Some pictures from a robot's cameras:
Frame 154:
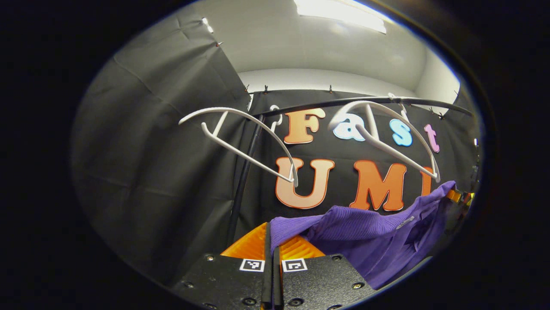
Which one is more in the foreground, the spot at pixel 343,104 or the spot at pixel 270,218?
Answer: The spot at pixel 343,104
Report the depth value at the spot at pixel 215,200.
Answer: 70.9 centimeters
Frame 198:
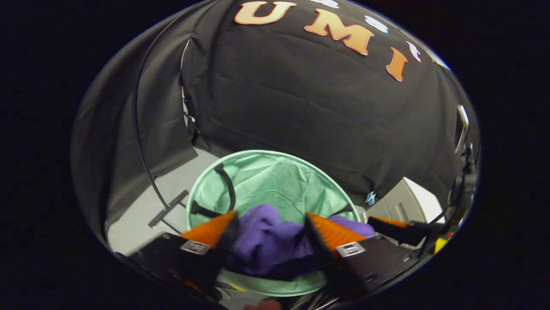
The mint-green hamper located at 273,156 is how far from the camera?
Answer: 35.4 centimeters
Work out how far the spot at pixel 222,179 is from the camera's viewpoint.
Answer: 26.5 centimeters
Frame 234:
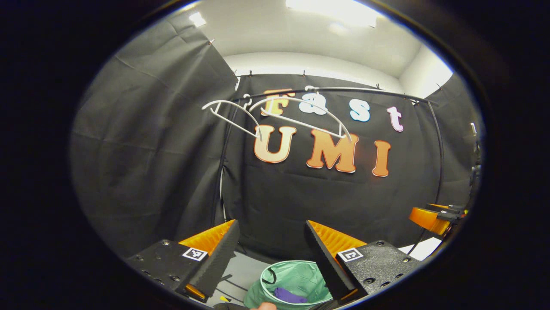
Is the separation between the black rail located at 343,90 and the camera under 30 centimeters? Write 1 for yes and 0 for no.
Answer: 0
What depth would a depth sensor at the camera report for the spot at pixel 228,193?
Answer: 104.6 centimeters
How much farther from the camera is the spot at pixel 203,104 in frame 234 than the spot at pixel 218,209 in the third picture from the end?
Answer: 16.3 centimeters
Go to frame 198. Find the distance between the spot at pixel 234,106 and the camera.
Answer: 66.7 centimeters
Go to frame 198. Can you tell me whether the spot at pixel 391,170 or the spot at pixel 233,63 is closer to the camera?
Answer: The spot at pixel 233,63
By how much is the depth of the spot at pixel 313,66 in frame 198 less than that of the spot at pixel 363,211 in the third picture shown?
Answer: 27.3 centimeters
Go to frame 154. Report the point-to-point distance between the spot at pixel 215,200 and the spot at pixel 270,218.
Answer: 33.5 centimeters
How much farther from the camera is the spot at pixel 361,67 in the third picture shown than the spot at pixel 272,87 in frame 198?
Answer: 82.1 centimeters
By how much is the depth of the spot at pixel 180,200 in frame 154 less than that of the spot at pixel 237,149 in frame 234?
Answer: 62.8 centimeters
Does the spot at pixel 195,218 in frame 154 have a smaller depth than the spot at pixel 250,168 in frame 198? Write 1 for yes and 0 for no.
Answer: 0
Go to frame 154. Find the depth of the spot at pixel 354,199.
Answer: 58.7 centimeters
